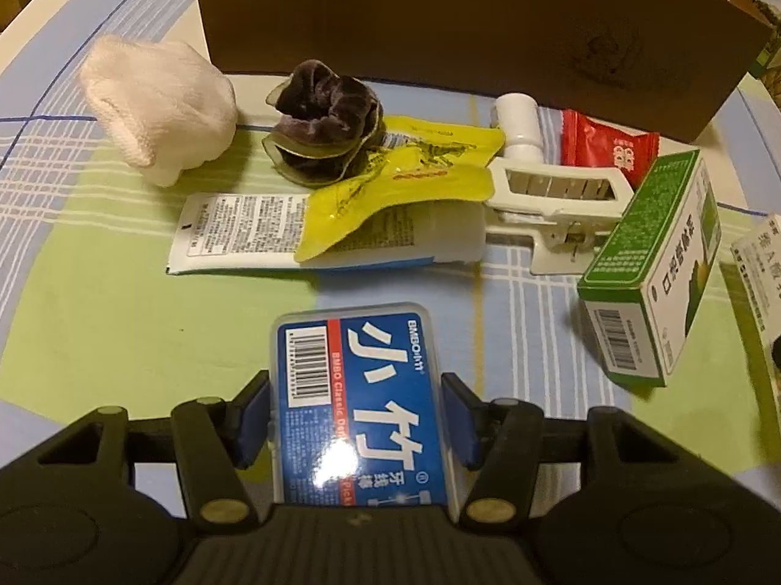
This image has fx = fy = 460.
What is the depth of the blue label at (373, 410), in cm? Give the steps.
Actual size ~ 4.6 cm
Edge pixels: (278, 416), (435, 407)
Size in the image = sqrt((435 - 278)**2 + (416 - 407)**2) = 157 px
Distance = focal length * actual size / size in the image = 460 * 4.6 / 157 = 13.5 cm
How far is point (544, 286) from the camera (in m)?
0.201
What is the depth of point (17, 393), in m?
0.157
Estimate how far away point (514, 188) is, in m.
0.205
